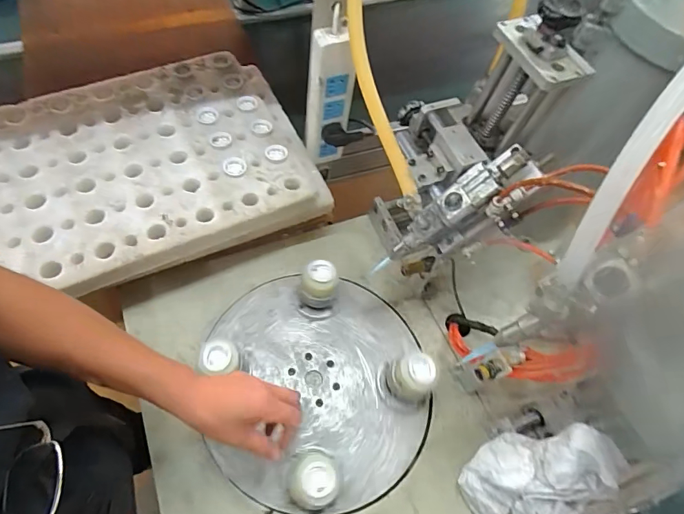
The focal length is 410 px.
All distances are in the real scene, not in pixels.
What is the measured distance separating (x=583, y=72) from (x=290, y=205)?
38.5cm

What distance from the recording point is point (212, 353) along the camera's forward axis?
0.524 m

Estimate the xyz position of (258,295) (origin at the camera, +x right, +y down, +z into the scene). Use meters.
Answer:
(-0.139, 0.064, 0.662)

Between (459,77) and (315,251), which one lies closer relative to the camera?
(315,251)

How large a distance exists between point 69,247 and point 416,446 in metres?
0.556

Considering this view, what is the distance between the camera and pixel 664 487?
21.85 inches

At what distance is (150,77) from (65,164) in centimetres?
22.5

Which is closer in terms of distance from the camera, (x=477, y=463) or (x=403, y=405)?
(x=477, y=463)

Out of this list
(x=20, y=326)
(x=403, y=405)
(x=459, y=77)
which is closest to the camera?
(x=20, y=326)

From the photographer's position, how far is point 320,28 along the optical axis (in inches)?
21.27

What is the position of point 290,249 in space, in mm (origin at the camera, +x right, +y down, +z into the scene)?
(-94, -12, 716)

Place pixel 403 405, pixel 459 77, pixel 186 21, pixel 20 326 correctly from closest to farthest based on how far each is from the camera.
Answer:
1. pixel 20 326
2. pixel 403 405
3. pixel 186 21
4. pixel 459 77

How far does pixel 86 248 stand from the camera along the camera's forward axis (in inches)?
20.71

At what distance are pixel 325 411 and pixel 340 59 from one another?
0.490 meters

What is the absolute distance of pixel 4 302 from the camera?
301 mm

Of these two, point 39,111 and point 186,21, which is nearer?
point 39,111

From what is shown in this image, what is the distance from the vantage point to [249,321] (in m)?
0.643

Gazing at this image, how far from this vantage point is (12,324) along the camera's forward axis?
1.002 feet

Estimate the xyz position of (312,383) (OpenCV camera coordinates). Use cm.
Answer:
(-4.7, 19.0, 61.3)

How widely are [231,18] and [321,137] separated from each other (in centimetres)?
51.6

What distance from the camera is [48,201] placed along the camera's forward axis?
21.81 inches

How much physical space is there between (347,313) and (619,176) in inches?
17.33

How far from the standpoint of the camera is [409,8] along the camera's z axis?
3.695 ft
